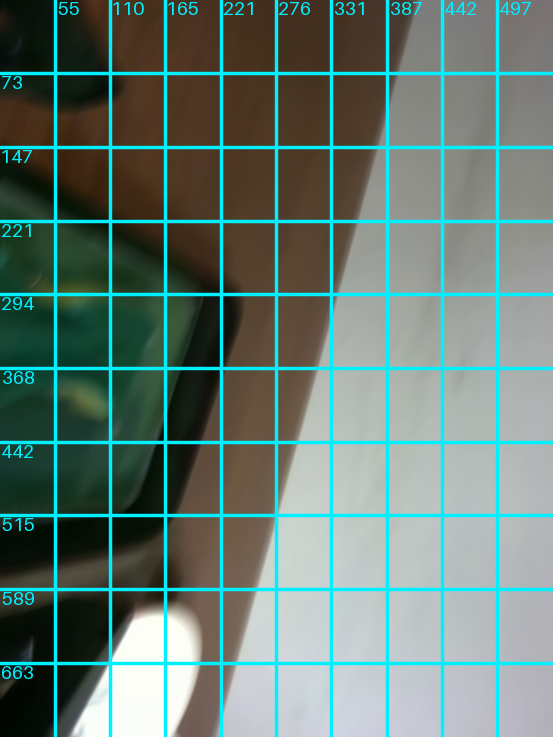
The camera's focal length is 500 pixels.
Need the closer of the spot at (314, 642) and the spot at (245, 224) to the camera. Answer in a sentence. Of the spot at (314, 642) and the spot at (245, 224), the lower depth value goes to the spot at (245, 224).
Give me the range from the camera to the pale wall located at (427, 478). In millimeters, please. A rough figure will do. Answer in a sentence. The distance between the lens and the pale wall located at (427, 478) is 568 millimeters.
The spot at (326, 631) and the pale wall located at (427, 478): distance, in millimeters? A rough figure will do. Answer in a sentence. The actual distance between the spot at (326, 631) and the pale wall located at (427, 478) is close to 227 millimeters.
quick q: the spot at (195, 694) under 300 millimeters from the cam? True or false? False
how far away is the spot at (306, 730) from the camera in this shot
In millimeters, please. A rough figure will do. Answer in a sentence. From the lens, the spot at (306, 730) is about 611 millimeters away.
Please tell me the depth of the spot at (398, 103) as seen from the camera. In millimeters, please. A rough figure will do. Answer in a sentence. By my estimate, the spot at (398, 103) is 614 millimeters from the camera.
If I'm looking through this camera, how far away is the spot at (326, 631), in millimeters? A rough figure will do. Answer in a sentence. The camera sees the spot at (326, 631) at a depth of 609 millimeters.
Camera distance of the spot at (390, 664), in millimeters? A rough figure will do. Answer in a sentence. The photo places the spot at (390, 664) at a depth of 571 millimeters.
